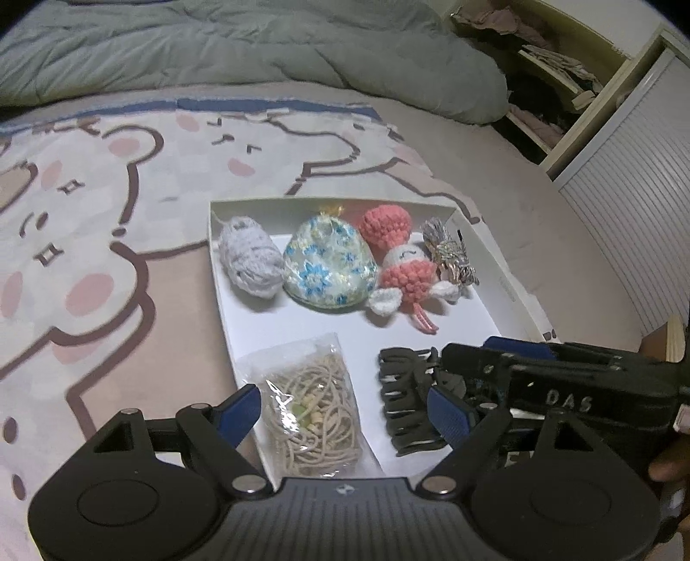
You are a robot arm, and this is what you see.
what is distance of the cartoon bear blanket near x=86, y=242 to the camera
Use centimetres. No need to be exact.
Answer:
23cm
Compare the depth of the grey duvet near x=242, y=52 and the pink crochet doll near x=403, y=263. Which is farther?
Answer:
the grey duvet
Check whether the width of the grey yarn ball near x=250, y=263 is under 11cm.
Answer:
yep
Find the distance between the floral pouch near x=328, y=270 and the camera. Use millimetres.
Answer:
284mm
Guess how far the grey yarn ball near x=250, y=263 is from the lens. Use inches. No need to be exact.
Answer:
10in
